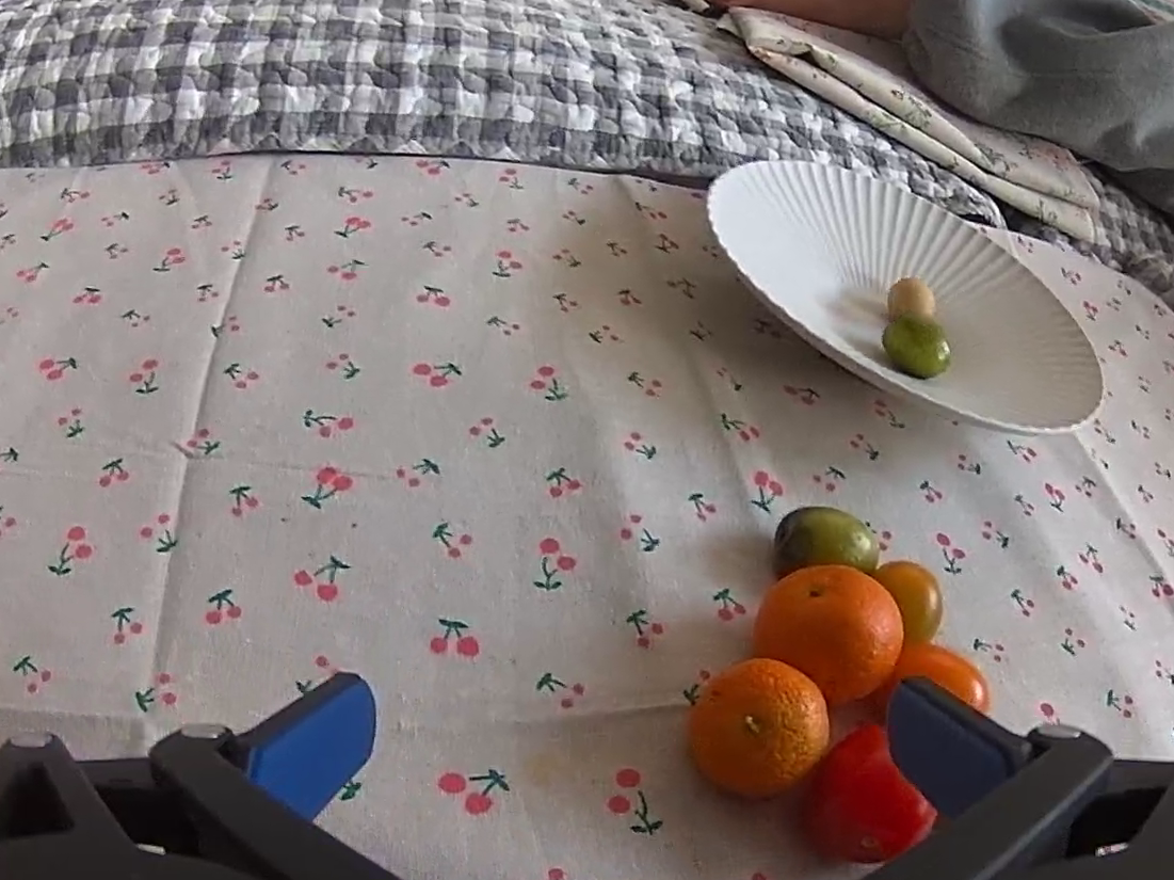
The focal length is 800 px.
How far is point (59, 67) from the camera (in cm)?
31.4
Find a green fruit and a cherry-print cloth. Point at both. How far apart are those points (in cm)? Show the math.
Green fruit: pixel (810, 536), depth ≈ 25.7 cm
Cherry-print cloth: pixel (171, 445), depth ≈ 24.1 cm
Offset across the image ≈ 21.9 cm
Depth offset = 25.7 − 24.1 = 1.6 cm
Distance = √(offset across the image² + depth offset²) = √(21.9² + 1.6²) = 22.0 cm
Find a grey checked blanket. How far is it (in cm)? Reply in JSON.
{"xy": [266, 30], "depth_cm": 36.1}
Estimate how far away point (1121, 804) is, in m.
0.08
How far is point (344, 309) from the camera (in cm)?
30.7
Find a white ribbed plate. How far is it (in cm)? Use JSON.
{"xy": [816, 238], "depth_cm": 40.4}
